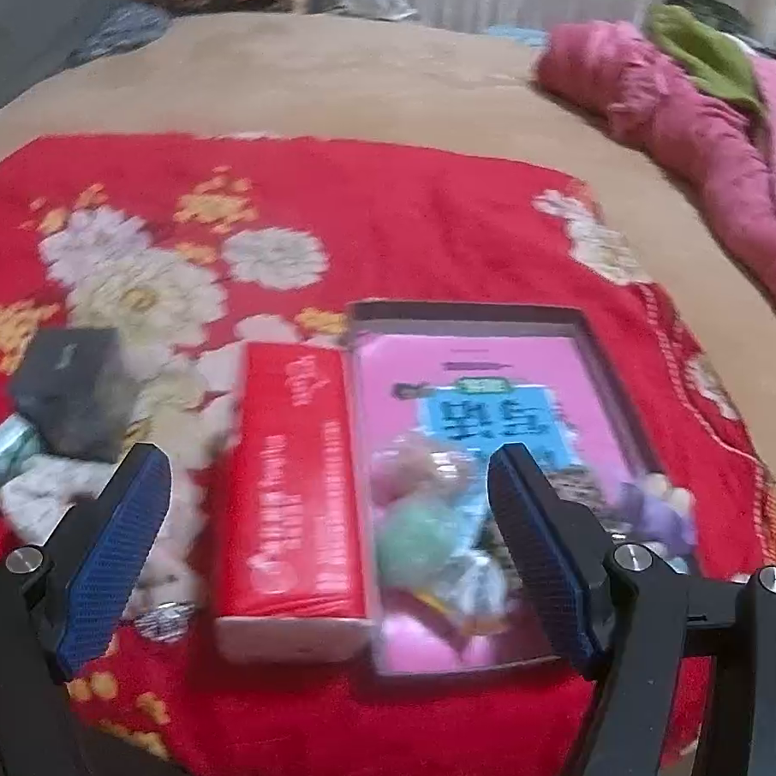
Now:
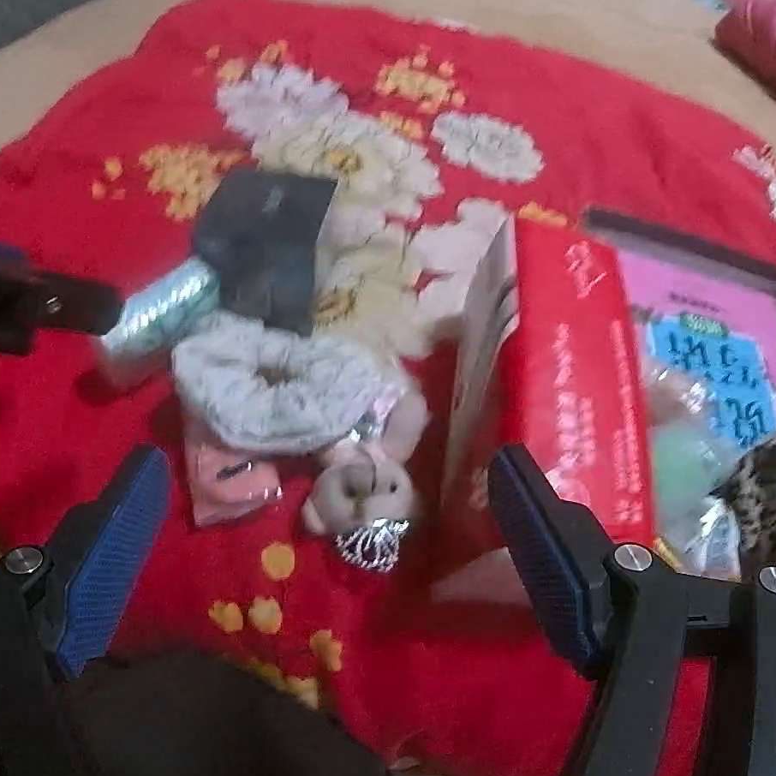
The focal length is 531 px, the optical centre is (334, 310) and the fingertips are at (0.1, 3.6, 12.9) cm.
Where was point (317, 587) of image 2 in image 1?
[135, 660]
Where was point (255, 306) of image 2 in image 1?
[68, 445]
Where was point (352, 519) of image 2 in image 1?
[143, 605]
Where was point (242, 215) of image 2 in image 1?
[46, 372]
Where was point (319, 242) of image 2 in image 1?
[108, 385]
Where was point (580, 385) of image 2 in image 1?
[289, 484]
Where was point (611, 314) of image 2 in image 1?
[326, 416]
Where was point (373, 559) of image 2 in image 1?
[160, 635]
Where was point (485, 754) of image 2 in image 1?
out of view
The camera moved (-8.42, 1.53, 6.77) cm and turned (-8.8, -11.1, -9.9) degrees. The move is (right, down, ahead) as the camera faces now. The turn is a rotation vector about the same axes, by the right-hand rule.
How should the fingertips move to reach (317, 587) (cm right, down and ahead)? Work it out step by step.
Same point in image 1: (135, 660)
Lens distortion: too large to triangulate
Depth ≈ 22.0 cm
Right of the camera ≈ -0.8 cm
Down from the camera ≈ 12.7 cm
Offset = (right, down, depth) − fingertips = (-0.8, 12.7, 22.0) − (0.1, 3.6, 12.9) = (-0.9, 9.1, 9.1) cm
Between the fingers? no
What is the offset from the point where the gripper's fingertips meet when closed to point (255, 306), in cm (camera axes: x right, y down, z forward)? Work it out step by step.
Same point in image 1: (68, 445)
Lens distortion: too large to triangulate
Depth ≈ 31.8 cm
Right of the camera = (x − centre x) × depth / focal length = (255 − 334) × 31.8 / 531 = -4.7 cm
Down from the camera = (y − centre y) × depth / focal length = (306 − 310) × 31.8 / 531 = -0.2 cm
Offset = (right, down, depth) − fingertips = (-4.7, -0.2, 31.8) − (0.1, 3.6, 12.9) = (-4.8, -3.8, 18.9) cm
Between the fingers? no
